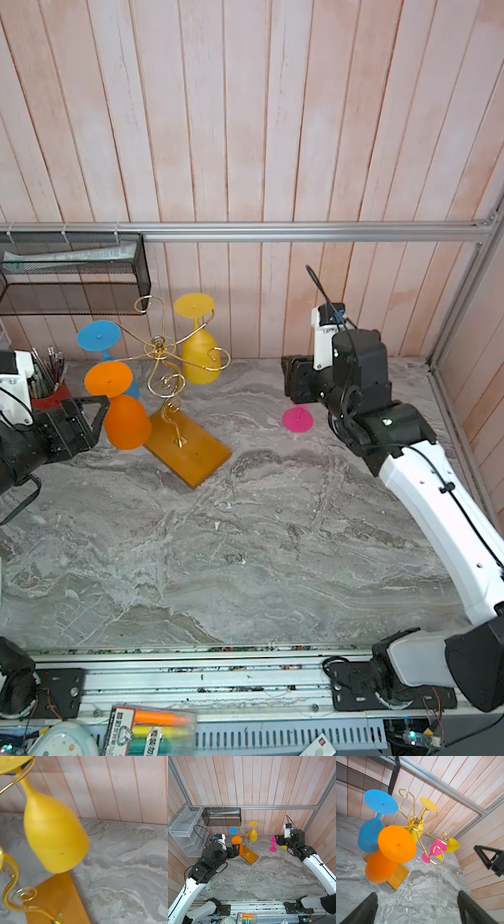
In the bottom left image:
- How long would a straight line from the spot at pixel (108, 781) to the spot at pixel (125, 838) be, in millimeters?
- I get 154 mm.
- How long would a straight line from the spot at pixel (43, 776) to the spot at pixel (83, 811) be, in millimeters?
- I get 150 mm.
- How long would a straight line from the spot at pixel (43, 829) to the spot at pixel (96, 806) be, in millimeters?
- I get 359 mm.
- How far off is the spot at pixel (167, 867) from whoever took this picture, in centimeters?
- 46.8 cm.
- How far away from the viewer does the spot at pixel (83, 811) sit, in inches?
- About 26.5 in.
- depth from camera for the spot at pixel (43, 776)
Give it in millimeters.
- The camera is 632 mm from the spot at pixel (43, 776).
